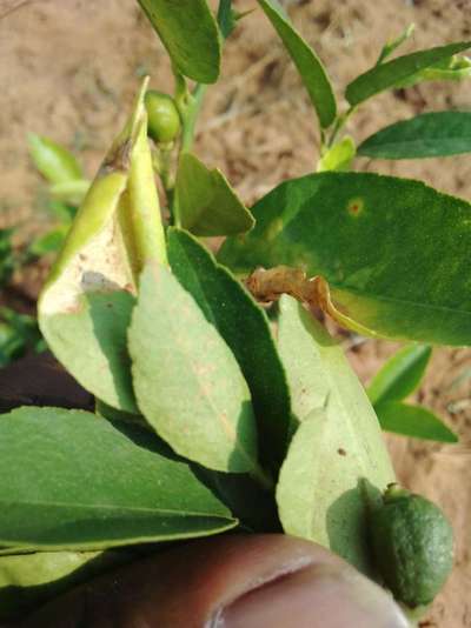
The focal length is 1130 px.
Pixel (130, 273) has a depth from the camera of 14.8 centimeters.
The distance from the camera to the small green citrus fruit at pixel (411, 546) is 14.8 centimeters.
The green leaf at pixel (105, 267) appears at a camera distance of 14.5 centimeters.
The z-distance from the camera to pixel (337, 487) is 15.4 centimeters.
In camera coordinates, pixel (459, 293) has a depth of 15.8 centimeters.
